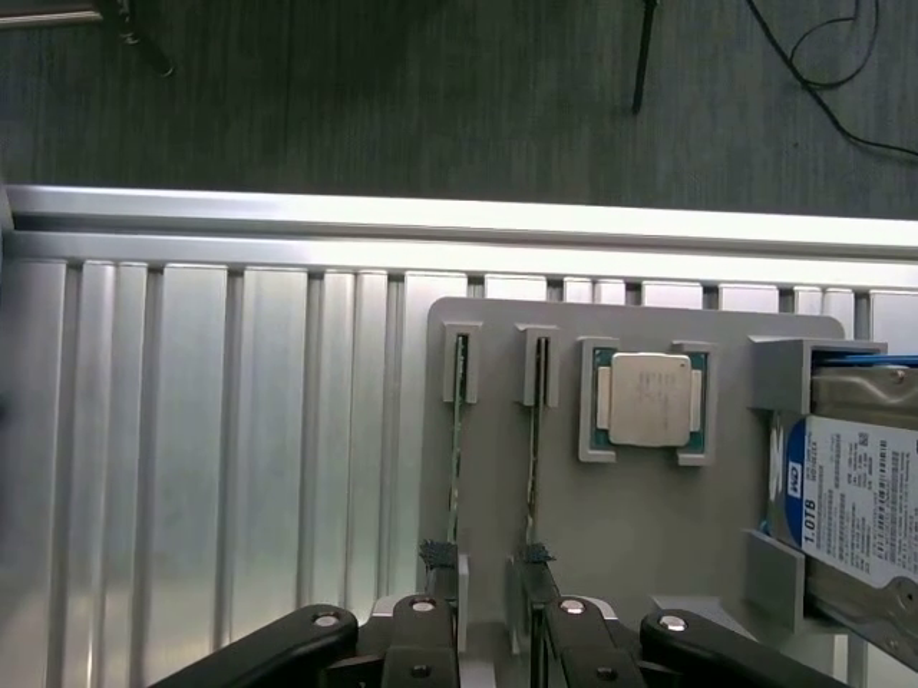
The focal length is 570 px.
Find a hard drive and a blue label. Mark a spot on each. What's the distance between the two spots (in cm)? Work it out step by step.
Hard drive: pixel (842, 505), depth ~ 22.0 cm
Blue label: pixel (795, 455), depth ~ 25.0 cm
Offset across the image ~ 1.4 cm
Depth offset = 25.0 - 22.0 = 3.0 cm
Straight-line distance = sqrt(offset across the image**2 + depth offset**2) = sqrt(1.4**2 + 3.0**2) = 3.3 cm
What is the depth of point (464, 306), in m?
0.277
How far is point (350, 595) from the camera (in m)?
0.277
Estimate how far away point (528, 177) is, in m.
1.137
